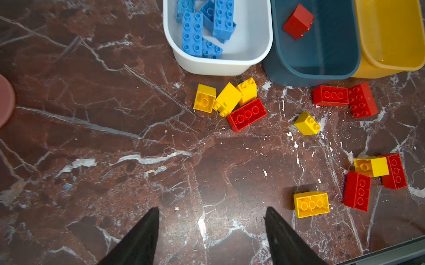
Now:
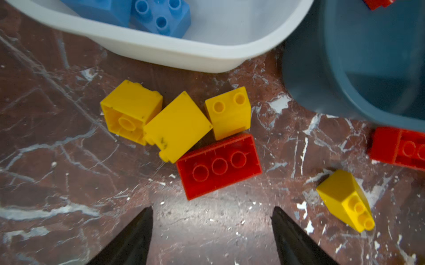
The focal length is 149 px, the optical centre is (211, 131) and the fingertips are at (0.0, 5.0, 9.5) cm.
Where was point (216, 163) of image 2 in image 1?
[246, 113]
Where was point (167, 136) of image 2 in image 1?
[226, 101]
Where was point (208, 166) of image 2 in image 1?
[243, 114]
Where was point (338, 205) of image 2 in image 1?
[303, 123]
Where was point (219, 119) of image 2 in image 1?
[244, 92]
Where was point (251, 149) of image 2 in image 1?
[260, 104]
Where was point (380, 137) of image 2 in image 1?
[315, 93]
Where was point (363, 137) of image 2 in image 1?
[308, 95]
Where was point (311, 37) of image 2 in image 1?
[273, 53]
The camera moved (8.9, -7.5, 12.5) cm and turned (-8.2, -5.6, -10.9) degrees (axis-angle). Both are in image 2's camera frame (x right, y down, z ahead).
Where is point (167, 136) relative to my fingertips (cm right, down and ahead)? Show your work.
Same point in image 1: (226, 101)
Lens distortion: small
Corrected for the turn = (226, 101) rotated by (8.2, 5.6, 10.9) degrees = (250, 82)
Disparity in x = 250 - 167 = 83 px
Pixels from centre = 250 - 211 = 39 px
Depth = (focal length · move right - pixels from centre · move ahead) / disparity = (149 · 8.9 - 39 · 12.5) / 83 = (1326.1 - 487.5) / 83 = 838.6 / 83 = 10.1 cm
Right of the camera = (x - centre x) · depth / focal length = (167 - 211) · 10.1 / 149 = -3.0 cm
Down from the camera = (y - centre y) · depth / focal length = (136 - 131) · 10.1 / 149 = 0.3 cm
From the fingertips = (right, down, depth) - fingertips = (-3.0, 0.3, 10.1) - (0.0, 5.0, 9.5) = (-3.0, -4.7, 0.6) cm
Between the fingers? no
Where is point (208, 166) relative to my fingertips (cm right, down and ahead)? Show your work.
Same point in image 1: (243, 114)
Lens distortion: small, but non-square pixels can throw off triangulation
Estimated depth ≈ 12.5 cm
Right of the camera ≈ -0.2 cm
Down from the camera ≈ 2.7 cm
From the fingertips = (right, down, depth) - fingertips = (-0.2, 2.7, 12.5) - (0.0, 5.0, 9.5) = (-0.2, -2.3, 3.0) cm
Between the fingers? no
